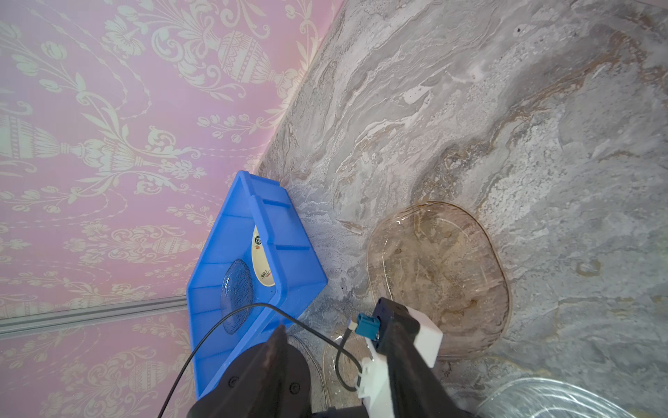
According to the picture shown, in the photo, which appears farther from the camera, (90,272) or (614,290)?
(90,272)

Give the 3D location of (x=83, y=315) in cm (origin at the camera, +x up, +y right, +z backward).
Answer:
(-32.5, -78.8, -73.1)

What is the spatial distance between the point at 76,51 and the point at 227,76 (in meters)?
0.204

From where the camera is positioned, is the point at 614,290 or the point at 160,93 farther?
the point at 160,93

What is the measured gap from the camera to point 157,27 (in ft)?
1.198

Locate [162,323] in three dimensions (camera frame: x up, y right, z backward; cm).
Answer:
(-40.7, -63.0, -85.3)

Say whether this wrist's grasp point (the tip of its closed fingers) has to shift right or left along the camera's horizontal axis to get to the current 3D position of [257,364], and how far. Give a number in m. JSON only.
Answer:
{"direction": "left", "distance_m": 0.024}

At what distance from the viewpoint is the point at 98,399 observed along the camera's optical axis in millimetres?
656

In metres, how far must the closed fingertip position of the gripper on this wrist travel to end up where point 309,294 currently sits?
0.274

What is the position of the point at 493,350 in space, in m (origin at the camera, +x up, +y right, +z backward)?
(-0.126, 0.145, -0.215)

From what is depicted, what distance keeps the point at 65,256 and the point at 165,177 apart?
12.92 inches

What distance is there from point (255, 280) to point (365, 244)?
0.312m

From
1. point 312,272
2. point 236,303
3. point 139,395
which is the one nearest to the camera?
point 312,272

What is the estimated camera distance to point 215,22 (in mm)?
389

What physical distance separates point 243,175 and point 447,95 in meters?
0.332

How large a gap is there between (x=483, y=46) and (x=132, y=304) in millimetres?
1139

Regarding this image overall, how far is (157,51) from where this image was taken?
15.11 inches

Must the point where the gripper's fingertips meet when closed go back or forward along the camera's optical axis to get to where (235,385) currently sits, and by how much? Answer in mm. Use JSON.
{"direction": "back", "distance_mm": 30}

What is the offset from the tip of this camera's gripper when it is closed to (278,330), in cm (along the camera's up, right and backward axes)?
(-0.2, -2.5, -1.0)

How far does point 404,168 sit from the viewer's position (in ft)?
0.987

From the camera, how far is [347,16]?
412 millimetres

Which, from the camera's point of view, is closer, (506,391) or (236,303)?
(506,391)

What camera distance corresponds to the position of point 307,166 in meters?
0.447

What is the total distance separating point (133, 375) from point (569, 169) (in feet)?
3.639

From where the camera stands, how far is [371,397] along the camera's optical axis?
0.183 m

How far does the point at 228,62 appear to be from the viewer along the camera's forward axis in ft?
1.435

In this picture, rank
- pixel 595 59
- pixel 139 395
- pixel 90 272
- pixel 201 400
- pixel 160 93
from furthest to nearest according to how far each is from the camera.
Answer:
1. pixel 139 395
2. pixel 90 272
3. pixel 160 93
4. pixel 595 59
5. pixel 201 400
